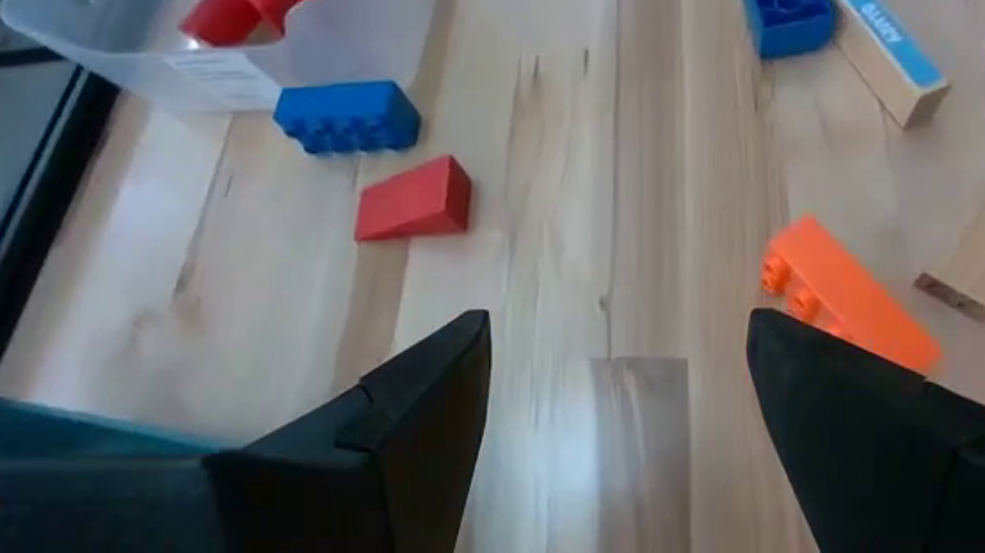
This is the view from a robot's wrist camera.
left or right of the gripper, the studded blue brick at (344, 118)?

left

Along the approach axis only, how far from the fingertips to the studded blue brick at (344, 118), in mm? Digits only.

188

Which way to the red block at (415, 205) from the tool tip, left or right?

left

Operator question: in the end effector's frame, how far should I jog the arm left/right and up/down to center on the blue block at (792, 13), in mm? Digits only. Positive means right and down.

[93, -63]

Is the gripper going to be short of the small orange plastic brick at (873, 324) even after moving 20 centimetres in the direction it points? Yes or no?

No

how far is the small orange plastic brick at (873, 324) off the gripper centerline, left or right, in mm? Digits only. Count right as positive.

94

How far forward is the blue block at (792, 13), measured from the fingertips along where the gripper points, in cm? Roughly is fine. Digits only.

19

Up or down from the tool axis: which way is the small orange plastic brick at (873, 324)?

down

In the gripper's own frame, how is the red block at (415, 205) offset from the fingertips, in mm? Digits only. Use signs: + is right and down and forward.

[-80, 21, 160]

